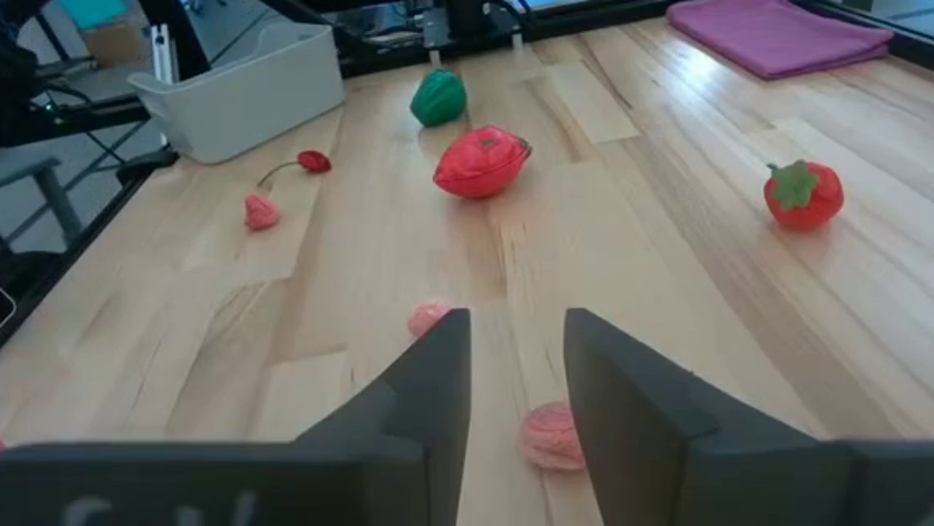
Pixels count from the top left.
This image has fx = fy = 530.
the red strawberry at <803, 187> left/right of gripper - right
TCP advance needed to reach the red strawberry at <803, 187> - 0.184 m
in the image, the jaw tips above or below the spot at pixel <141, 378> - above
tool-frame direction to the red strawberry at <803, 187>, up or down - down
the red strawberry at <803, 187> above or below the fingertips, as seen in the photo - above
